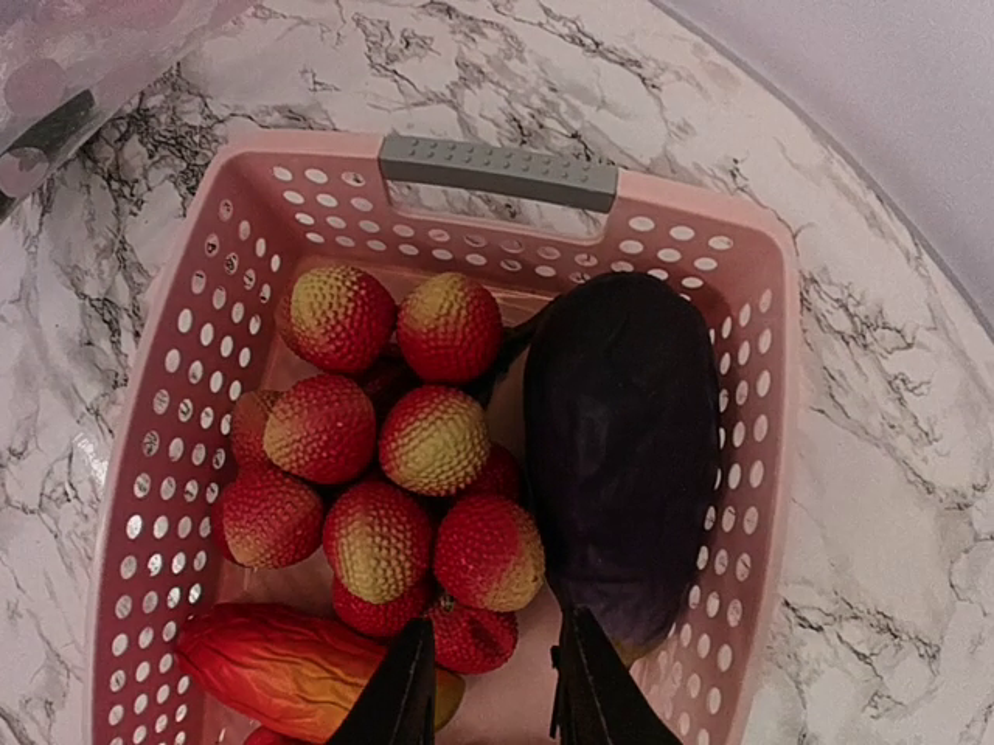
which way does the pink basket at (288, 202) need to move to get to the grey handle at (508, 171)? left or right? Format: JSON
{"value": "right"}
Imagine someone sliding the dark eggplant at (618, 368) over to the pink basket at (288, 202). Right or left, in the image? Format: JSON
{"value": "left"}
up or down in the image to move the gripper toward the dark eggplant at (618, 368)? Format: JSON
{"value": "up"}
The dark eggplant at (618, 368) remains still. In the picture, must the pink basket at (288, 202) travel down or up to get to it? Format: JSON
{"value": "down"}
